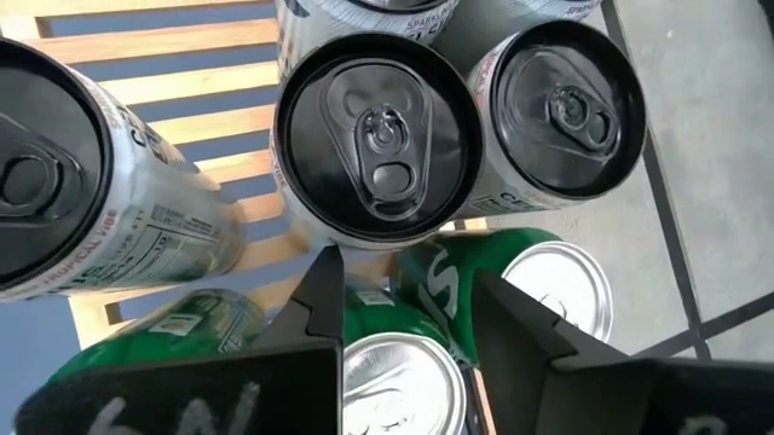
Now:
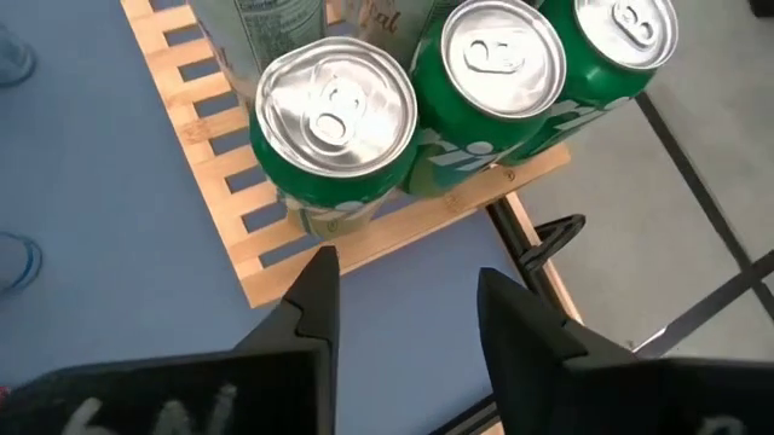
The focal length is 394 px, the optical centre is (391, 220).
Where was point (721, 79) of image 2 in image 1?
[727, 135]
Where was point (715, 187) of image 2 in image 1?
[689, 244]
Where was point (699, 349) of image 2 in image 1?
hidden
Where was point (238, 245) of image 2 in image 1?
hidden
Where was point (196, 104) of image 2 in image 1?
hidden
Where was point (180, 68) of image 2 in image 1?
hidden
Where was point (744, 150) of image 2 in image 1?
[727, 212]
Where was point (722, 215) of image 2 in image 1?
[687, 272]
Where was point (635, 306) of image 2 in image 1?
hidden
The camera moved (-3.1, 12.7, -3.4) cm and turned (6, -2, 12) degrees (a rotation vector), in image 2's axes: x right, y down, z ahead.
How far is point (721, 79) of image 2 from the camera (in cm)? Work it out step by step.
In image 1: (727, 135)
Lens distortion: small
With the camera's turn undone = (727, 135) rotated by (-6, 2, -12) degrees = (721, 106)
Shift in y = 106 − 79 = 27 px
Pixels from centre = 106 − 220 = -114 px
Depth = (focal length × move down − pixels from centre × move ahead) ÷ shift = (394 × 12.7 − (-114) × (-3.4)) ÷ 27 = (5003.8 − 387.6) ÷ 27 = 4616.2 ÷ 27 = 171.0 cm
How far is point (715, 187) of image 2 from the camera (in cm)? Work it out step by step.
In image 1: (689, 244)
Lens distortion: small
With the camera's turn undone = (689, 244) rotated by (-6, 2, -12) degrees = (715, 220)
Shift in y = 220 − 187 = 33 px
Pixels from centre = 220 − 220 = 0 px
Depth = (focal length × move down − pixels from centre × move ahead) ÷ shift = (394 × 12.7 − 0 × (-3.4)) ÷ 33 = (5003.8 − 0) ÷ 33 = 5003.8 ÷ 33 = 151.6 cm
